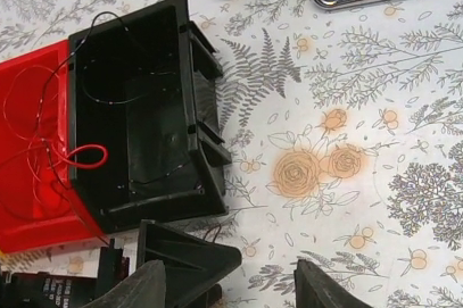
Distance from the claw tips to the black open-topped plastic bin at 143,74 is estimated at 349 mm.
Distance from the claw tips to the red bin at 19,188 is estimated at 387 mm.
